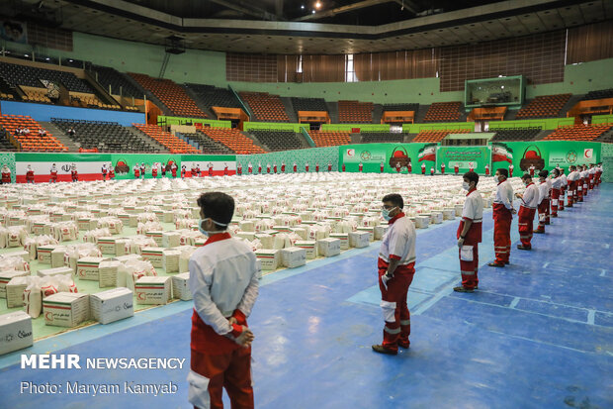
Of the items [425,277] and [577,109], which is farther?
[577,109]

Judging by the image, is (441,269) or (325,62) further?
(325,62)

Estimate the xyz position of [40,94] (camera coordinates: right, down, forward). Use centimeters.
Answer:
(-1910, -787, 2844)

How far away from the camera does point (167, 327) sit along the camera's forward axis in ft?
13.2

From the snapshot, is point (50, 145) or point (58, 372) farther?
point (50, 145)

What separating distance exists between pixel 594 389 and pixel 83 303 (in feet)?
15.4

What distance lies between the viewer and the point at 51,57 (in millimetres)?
32281

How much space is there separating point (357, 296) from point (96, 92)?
33.9 meters

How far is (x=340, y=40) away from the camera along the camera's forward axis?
122 ft

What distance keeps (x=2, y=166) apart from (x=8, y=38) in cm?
1784

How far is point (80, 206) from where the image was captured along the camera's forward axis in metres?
10.3

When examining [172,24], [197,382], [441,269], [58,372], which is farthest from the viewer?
[172,24]

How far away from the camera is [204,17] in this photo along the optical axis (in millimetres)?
36219

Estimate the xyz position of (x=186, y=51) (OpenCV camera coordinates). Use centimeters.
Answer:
(-1241, -1573, 4097)

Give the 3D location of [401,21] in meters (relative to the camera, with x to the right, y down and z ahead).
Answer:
(8.34, -15.98, 34.66)

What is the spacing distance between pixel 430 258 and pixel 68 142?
24.3 m

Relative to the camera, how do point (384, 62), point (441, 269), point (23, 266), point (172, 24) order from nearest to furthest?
point (23, 266) → point (441, 269) → point (172, 24) → point (384, 62)

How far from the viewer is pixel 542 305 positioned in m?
4.77

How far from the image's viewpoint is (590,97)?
107 ft

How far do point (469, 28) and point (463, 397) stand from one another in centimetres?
3675

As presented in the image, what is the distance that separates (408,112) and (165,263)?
39098 mm

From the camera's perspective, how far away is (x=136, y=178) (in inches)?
925

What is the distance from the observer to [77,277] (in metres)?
5.61
